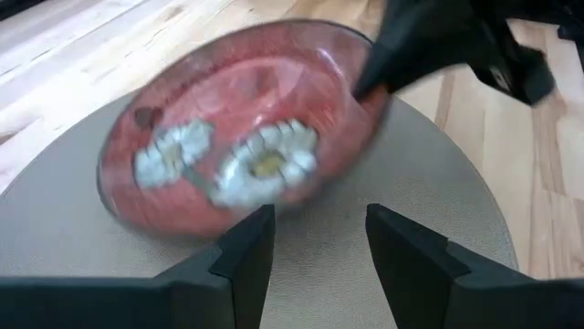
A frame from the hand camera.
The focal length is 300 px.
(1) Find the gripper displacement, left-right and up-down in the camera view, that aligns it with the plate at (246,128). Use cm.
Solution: Left: 4.3cm, then up: 1.2cm
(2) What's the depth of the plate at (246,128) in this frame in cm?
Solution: 20.1cm
